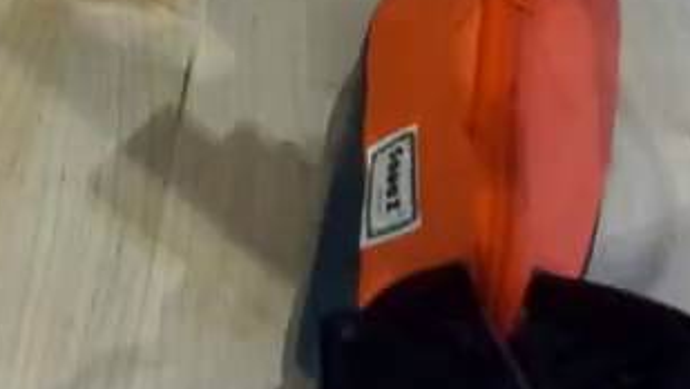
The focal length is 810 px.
Camera-to-surface at (280,70) range? [millimeters] Answer in JSON.
=> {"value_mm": 310}
Between the surface at (106,338) and the surface at (494,79), what's the distance? [millimeters] Answer in JSON.
=> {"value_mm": 134}
Report the depth value at the surface at (494,79). [millimeters] Answer in JSON.
=> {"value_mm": 211}
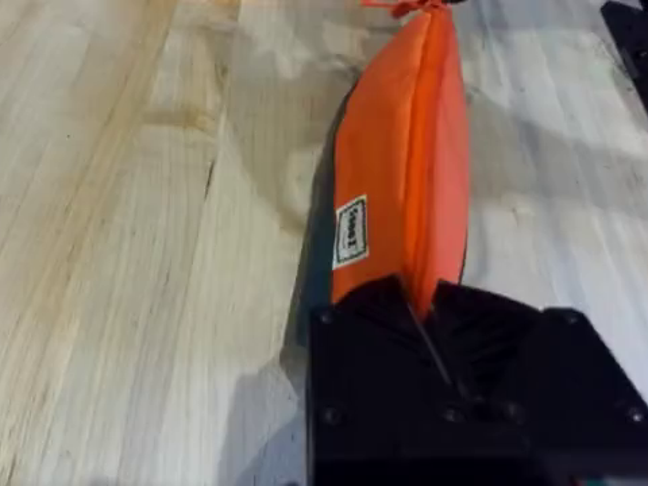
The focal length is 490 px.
Camera-to-surface at (475,218) range? [millimeters] Answer in JSON.
=> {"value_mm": 337}
Between the surface at (99,359) and the surface at (146,47), what's the distance? [millimeters] Answer in JSON.
=> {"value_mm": 217}
Report the depth value at the surface at (211,108). [millimeters] Answer in JSON.
=> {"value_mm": 319}
